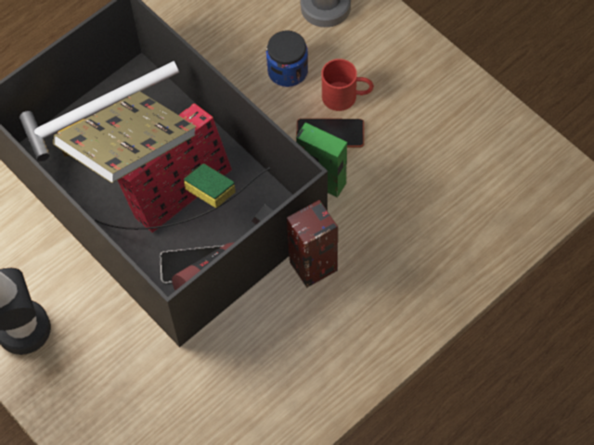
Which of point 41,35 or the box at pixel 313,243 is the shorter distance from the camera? the box at pixel 313,243
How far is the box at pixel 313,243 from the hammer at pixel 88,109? approximately 0.55 m
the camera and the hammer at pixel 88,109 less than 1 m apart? no
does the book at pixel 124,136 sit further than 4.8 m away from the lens no
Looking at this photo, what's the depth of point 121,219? approximately 2.76 m
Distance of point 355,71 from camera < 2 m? no
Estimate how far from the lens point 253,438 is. approximately 2.54 m
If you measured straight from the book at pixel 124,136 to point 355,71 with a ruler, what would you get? approximately 0.53 m
